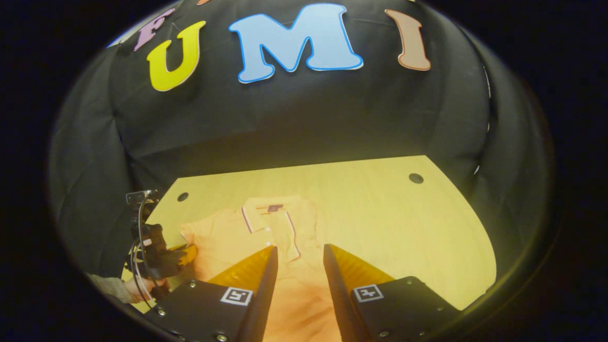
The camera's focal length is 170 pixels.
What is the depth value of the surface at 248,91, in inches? 16.8 inches from the camera.
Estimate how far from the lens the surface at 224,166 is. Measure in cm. About 62.4 centimeters.
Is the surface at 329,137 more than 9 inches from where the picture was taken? Yep
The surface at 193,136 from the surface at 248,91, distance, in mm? About 290 millimeters.
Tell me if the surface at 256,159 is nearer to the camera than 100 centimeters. Yep
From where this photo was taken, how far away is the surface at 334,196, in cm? Around 46.6 centimeters.
